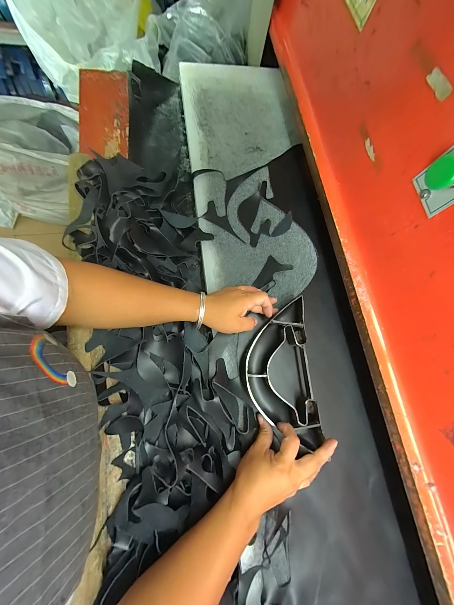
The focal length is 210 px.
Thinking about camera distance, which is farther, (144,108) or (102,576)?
(144,108)

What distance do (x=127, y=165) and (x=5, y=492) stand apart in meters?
0.539

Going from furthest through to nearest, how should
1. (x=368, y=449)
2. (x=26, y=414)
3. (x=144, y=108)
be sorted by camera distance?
(x=144, y=108) > (x=368, y=449) > (x=26, y=414)

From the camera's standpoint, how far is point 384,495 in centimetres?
35.7

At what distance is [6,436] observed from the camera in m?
0.154

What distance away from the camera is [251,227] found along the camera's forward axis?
459 millimetres

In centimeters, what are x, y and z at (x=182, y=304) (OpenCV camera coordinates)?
(-7.1, 0.3, 34.2)

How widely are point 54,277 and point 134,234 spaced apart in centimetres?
20.0

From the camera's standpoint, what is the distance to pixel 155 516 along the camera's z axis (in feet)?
0.970

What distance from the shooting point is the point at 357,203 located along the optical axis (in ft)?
1.230

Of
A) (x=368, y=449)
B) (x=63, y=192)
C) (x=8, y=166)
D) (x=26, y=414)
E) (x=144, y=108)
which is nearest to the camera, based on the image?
(x=26, y=414)

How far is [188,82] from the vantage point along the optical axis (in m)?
0.567

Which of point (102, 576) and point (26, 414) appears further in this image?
point (102, 576)

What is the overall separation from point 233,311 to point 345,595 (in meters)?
0.455

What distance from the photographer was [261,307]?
0.387 meters

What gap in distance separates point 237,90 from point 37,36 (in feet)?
2.312

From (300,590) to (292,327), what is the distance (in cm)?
38.2

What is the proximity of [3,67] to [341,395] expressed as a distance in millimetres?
1814

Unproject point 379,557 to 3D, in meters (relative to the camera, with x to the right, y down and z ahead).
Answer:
(0.238, 0.399, 0.336)

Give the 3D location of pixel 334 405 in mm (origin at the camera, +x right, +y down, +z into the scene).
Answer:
(204, 197, 408)

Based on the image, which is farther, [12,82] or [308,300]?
[12,82]

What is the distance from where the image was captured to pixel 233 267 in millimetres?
436

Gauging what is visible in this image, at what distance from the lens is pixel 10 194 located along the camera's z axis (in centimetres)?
110.9
